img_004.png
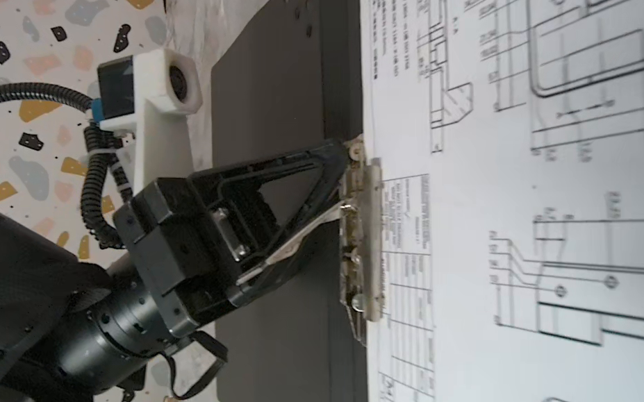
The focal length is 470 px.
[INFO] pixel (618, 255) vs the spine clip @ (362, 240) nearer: Pixel (618, 255).
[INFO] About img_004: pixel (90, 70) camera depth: 0.693m.
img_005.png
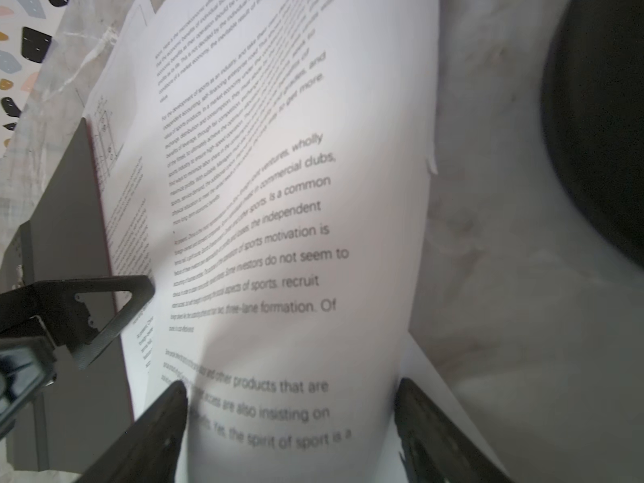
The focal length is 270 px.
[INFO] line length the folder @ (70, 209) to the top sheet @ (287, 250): 0.316m.
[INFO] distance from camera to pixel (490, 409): 0.090m.
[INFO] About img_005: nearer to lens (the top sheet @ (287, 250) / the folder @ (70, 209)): The top sheet.
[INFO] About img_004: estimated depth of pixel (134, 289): 0.233m.
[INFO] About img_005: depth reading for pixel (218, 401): 0.083m.
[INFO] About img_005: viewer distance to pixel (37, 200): 0.334m.
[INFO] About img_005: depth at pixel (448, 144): 0.096m.
